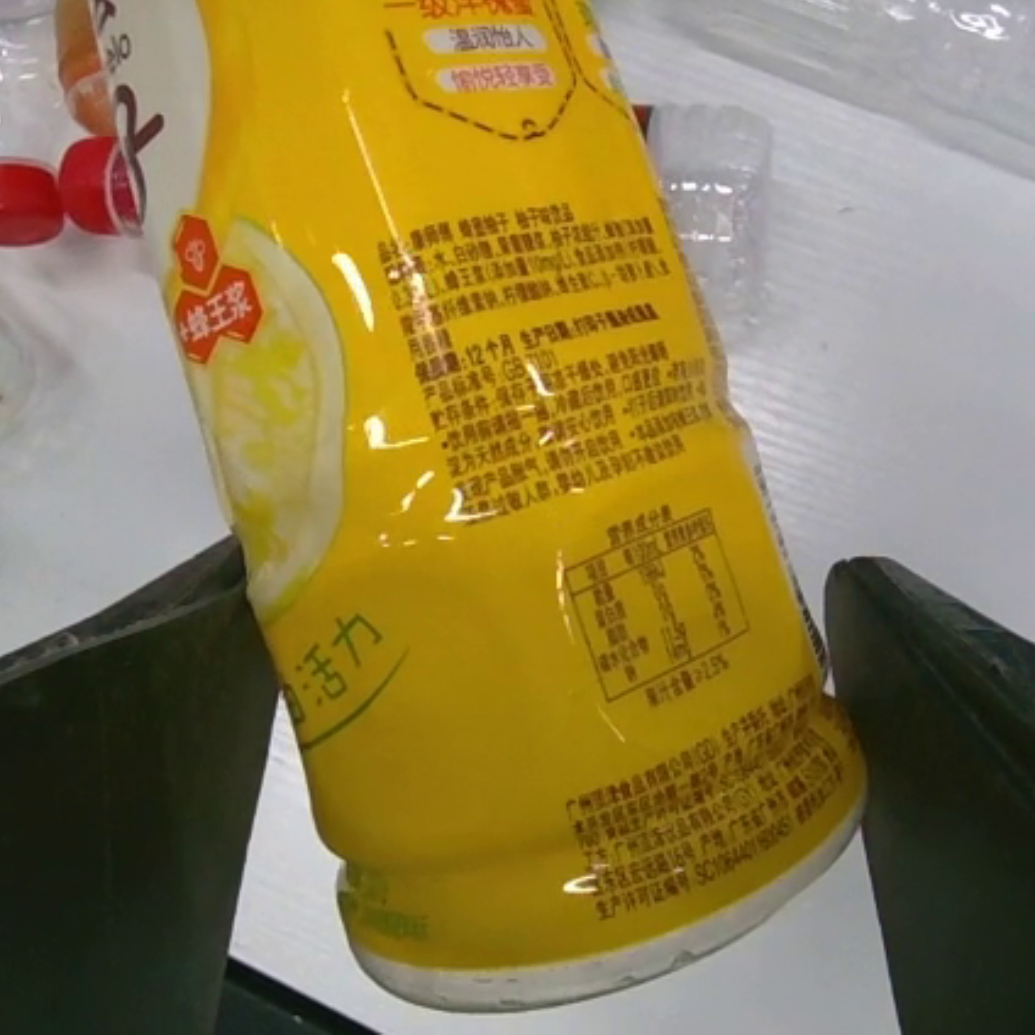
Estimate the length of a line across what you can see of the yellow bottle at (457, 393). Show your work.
Real span ≈ 5.4 cm
Endpoints: (215, 464), (703, 323)
Span in the image = sqrt((703 - 215)^2 + (464 - 323)^2) = 508 px
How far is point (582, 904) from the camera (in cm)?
9.8
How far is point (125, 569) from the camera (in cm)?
36.5
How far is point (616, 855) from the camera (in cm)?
9.8
